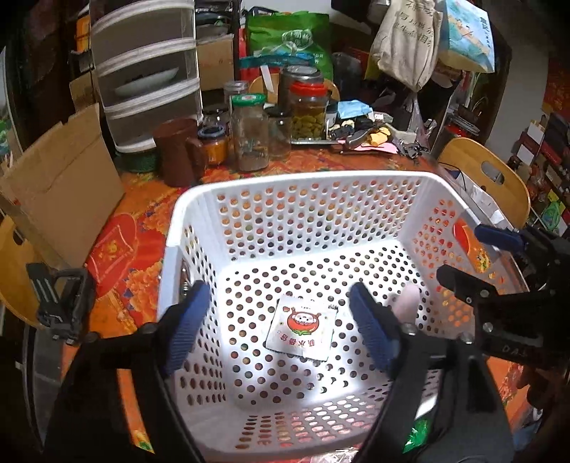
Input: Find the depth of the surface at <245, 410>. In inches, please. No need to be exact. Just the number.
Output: 6
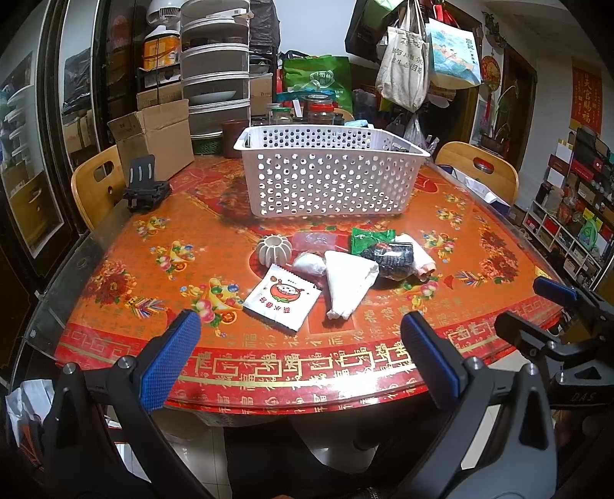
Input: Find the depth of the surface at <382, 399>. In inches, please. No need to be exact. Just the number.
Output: 7
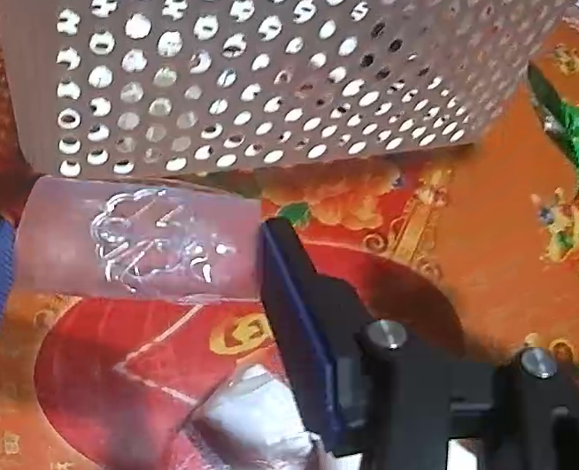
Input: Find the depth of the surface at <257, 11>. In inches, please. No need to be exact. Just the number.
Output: 7
